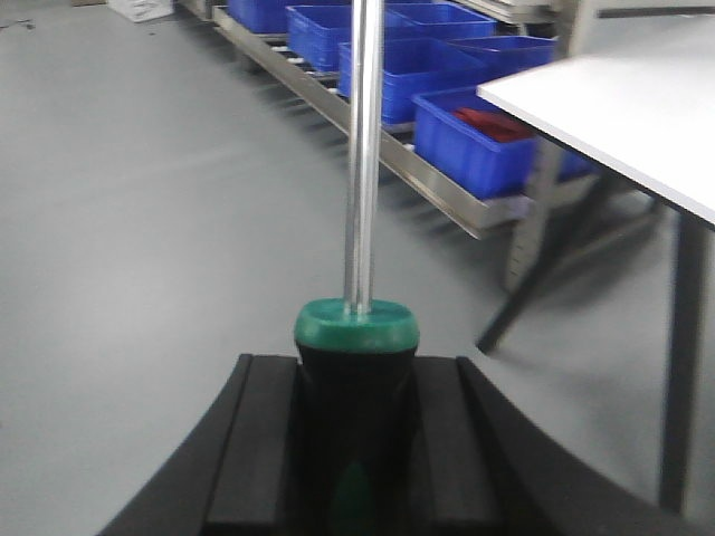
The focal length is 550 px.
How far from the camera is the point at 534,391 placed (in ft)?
4.56

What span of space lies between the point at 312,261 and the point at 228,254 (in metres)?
0.28

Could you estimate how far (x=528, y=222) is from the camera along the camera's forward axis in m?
1.46

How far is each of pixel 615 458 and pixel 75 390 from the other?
1299 mm

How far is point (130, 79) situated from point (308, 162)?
1.25 meters

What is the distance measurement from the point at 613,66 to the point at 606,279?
75.8cm

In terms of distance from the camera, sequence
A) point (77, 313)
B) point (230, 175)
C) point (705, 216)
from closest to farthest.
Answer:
point (705, 216) < point (77, 313) < point (230, 175)

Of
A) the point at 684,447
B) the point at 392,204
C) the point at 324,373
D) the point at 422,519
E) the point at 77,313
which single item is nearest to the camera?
the point at 422,519

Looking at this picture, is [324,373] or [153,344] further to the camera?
[153,344]

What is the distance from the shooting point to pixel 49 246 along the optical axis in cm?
182.6

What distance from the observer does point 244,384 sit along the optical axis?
0.356 ft

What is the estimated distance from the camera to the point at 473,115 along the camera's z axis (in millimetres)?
1628

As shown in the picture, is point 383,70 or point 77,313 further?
point 383,70

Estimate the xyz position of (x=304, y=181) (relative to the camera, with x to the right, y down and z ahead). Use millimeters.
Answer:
(-198, -260, 2134)

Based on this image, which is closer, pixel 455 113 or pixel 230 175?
pixel 455 113

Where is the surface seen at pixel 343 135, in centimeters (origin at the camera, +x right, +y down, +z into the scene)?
(-5.0, -47.4, 231.6)

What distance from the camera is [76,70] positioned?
9.625ft

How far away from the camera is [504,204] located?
4.670ft

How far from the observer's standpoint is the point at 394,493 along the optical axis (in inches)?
4.05

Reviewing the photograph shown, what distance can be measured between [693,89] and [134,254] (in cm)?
158.0

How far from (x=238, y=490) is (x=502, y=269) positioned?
67.98 inches

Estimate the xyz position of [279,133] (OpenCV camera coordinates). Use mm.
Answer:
(-332, -506, 2427)

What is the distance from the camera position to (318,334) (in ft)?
0.35
